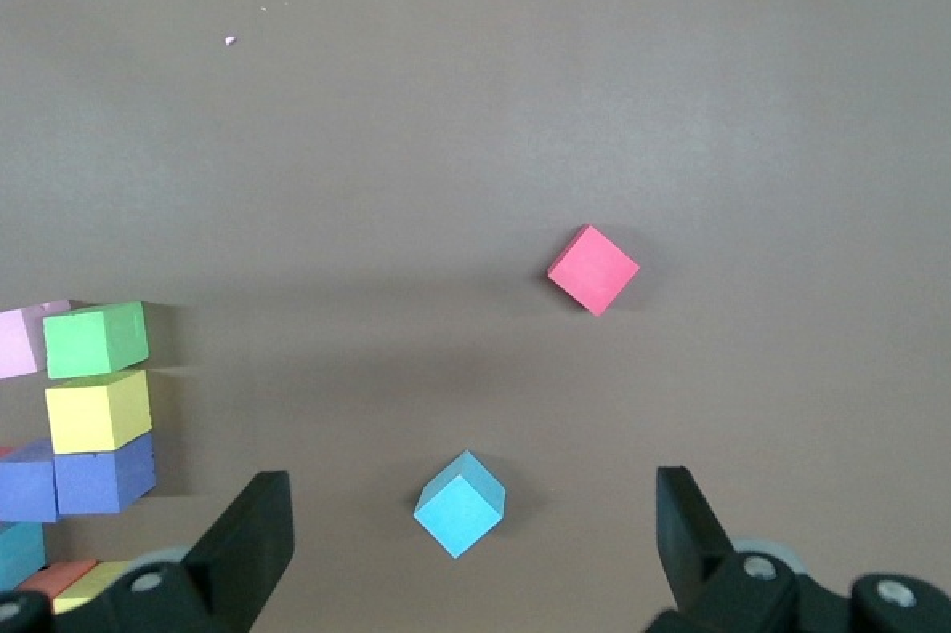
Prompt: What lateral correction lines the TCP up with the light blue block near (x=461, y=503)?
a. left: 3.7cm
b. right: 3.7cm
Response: a

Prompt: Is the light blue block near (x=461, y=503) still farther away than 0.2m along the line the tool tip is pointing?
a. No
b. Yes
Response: b

